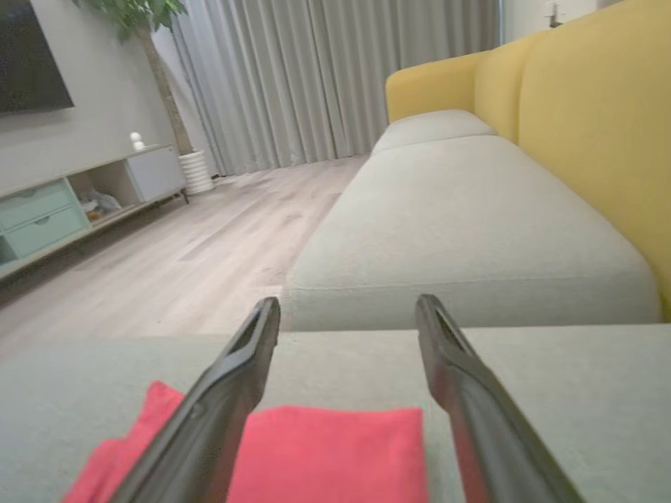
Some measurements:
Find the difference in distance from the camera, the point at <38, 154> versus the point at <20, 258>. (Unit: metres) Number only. 0.44
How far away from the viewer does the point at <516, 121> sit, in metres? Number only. 1.32
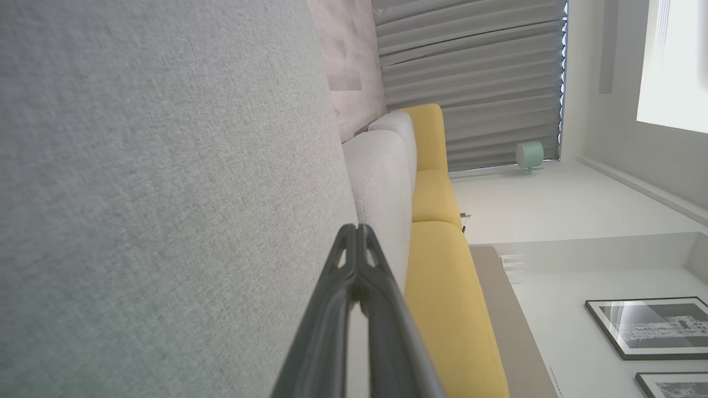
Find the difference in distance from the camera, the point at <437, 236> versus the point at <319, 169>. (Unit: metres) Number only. 1.26
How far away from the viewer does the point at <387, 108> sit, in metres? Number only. 3.45
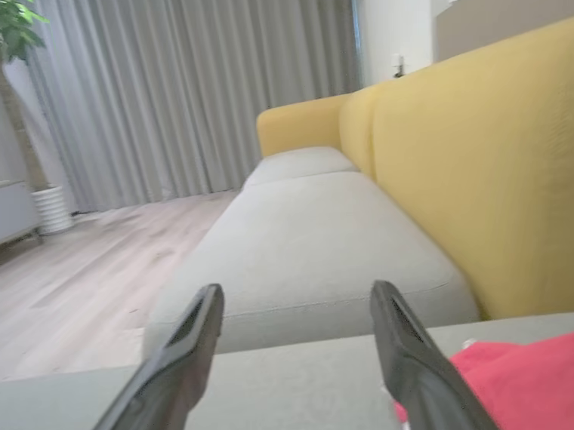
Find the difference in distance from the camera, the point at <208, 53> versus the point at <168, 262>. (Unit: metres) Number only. 1.57
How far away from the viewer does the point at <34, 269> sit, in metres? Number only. 2.17
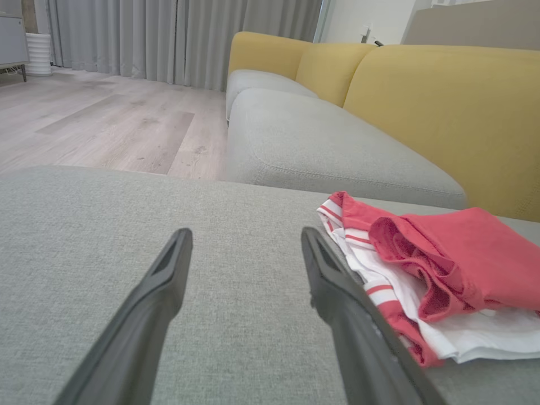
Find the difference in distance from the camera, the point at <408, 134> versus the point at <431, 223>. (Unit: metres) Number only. 0.76
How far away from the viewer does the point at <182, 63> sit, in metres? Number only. 3.18
